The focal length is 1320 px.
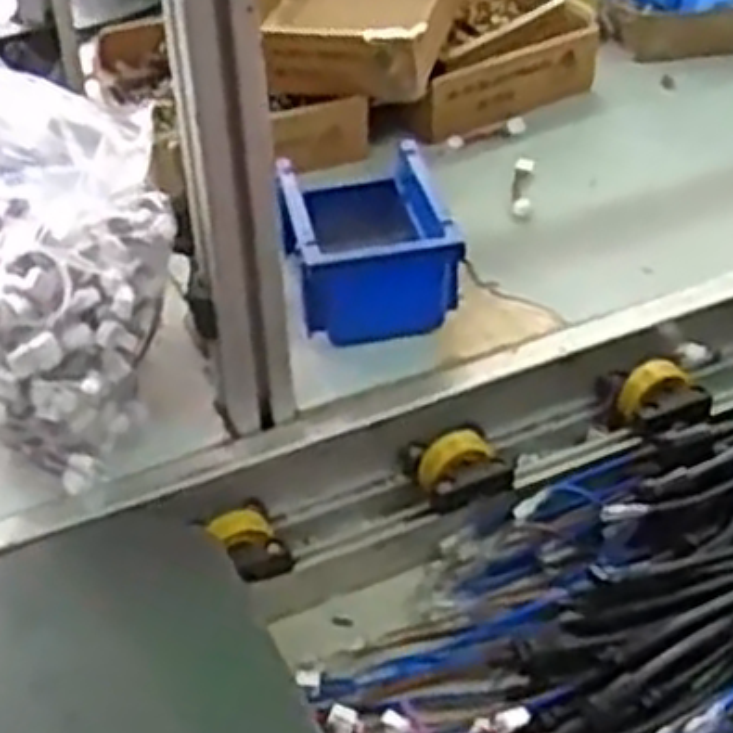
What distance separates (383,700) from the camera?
0.73m

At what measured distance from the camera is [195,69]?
65.0 centimetres

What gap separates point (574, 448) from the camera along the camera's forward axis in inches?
33.59

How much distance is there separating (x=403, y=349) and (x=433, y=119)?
0.876ft

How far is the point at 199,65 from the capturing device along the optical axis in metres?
0.65

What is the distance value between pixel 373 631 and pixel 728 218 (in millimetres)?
415

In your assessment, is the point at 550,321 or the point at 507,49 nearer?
the point at 550,321

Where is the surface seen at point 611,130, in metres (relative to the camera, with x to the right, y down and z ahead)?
(0.199, -0.191, 1.075)

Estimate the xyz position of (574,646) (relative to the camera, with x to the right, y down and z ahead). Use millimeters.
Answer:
(114, 154, 732)

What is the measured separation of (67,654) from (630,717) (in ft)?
0.98

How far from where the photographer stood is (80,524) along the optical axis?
749 mm

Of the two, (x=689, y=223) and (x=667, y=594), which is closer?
(x=667, y=594)

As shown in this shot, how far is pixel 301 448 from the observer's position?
2.632 feet

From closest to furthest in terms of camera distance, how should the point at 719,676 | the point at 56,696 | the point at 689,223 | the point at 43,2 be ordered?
the point at 56,696
the point at 719,676
the point at 689,223
the point at 43,2

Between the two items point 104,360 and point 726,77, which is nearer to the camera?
point 104,360

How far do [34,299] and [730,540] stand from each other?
1.395 feet

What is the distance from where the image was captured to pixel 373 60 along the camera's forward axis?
3.273 feet

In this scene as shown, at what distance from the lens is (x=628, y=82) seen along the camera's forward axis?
113.4cm

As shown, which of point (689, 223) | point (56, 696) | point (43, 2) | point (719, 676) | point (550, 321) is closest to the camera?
point (56, 696)

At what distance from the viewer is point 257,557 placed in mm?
759

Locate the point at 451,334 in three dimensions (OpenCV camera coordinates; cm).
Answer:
(5.5, -2.1, 86.1)

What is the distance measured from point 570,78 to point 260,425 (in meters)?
0.46

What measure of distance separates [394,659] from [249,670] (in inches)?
4.06
